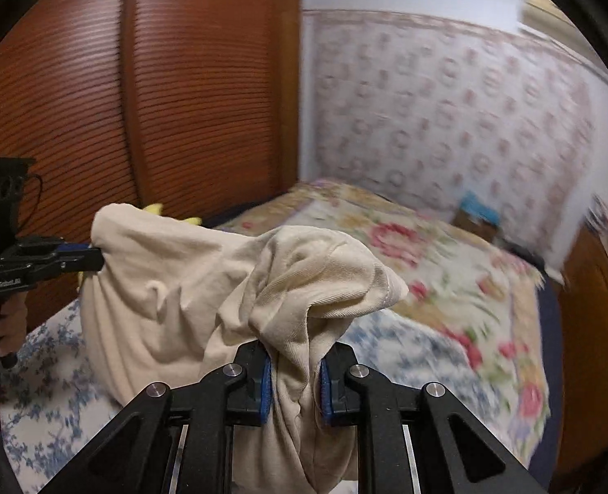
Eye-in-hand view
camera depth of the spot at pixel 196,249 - 15.6 cm
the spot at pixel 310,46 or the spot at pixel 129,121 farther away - the spot at pixel 310,46
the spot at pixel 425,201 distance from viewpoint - 177.6 cm
